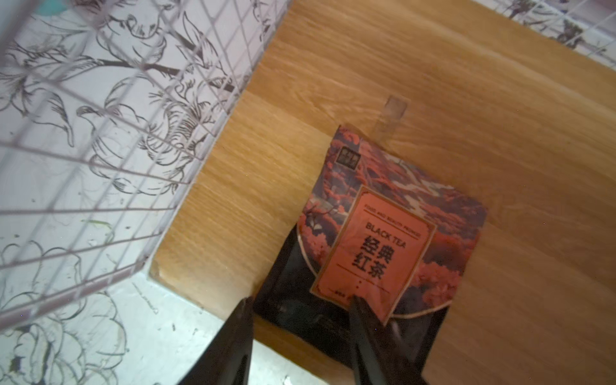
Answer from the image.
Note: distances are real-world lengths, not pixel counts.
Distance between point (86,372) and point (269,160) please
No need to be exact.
13 centimeters
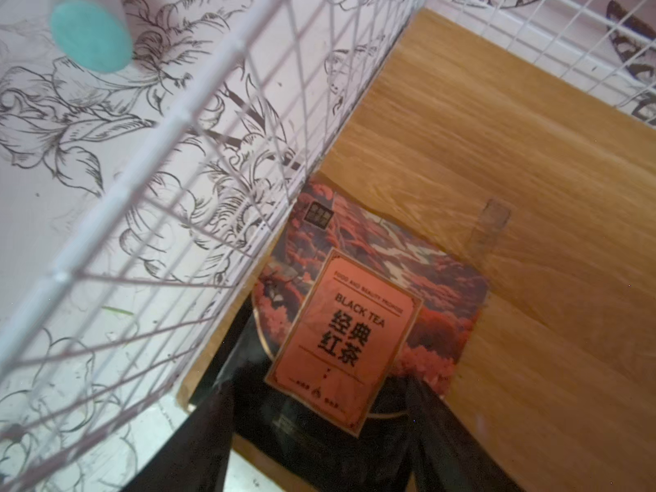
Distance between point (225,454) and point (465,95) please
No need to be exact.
16 centimeters
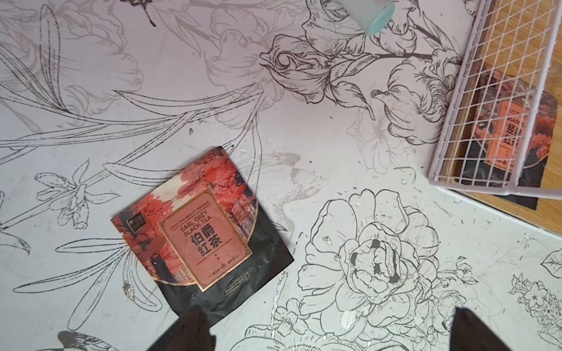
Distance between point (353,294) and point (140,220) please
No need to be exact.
15 centimeters
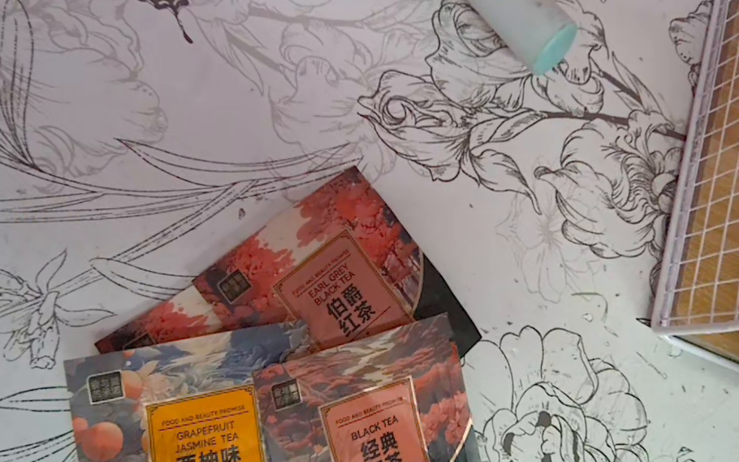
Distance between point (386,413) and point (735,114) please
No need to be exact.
22 centimeters
